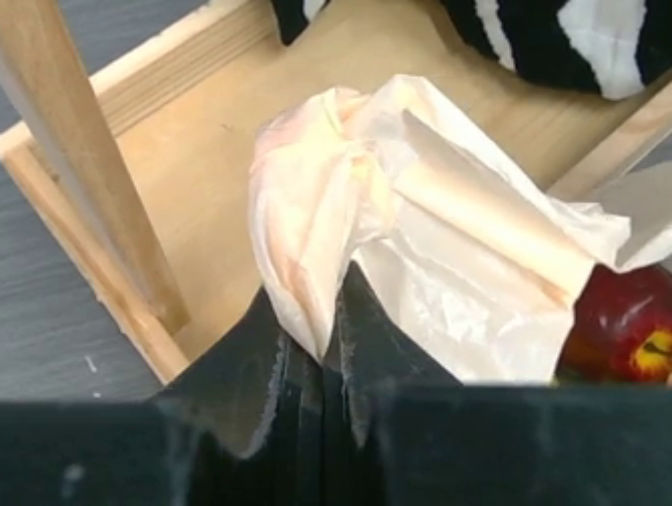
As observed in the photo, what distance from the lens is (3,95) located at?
0.499 metres

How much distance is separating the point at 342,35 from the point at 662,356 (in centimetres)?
29.3

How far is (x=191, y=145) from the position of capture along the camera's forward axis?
0.484m

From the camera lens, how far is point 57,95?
0.639 feet

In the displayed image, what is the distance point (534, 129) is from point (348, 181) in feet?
1.271

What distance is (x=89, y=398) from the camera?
433mm

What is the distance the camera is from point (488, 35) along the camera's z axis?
0.468 m

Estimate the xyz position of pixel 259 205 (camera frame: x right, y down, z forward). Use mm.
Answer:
(-12, -8, 124)

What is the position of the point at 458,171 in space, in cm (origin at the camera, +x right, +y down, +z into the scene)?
(2.5, -1.7, 15.8)

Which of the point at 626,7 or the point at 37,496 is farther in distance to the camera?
the point at 626,7

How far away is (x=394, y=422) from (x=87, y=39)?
1.743ft

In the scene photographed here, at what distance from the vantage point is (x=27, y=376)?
0.436 m

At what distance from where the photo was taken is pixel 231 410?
3.14 inches

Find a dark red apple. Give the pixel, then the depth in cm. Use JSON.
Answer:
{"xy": [628, 322], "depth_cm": 32.7}

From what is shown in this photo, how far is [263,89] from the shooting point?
1.635 feet

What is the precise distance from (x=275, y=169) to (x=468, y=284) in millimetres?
55

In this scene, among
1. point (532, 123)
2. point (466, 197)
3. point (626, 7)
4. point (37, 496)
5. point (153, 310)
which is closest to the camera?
point (37, 496)
